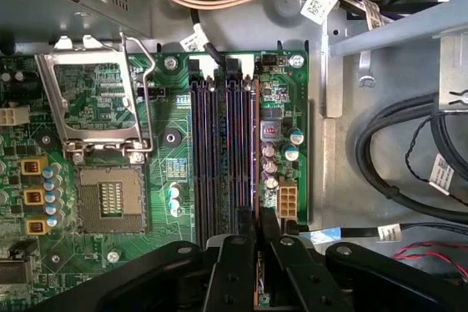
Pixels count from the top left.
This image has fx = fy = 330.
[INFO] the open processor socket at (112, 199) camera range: 19.9 centimetres
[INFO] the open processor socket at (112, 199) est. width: 4.0 centimetres
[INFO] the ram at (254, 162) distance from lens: 18.6 centimetres
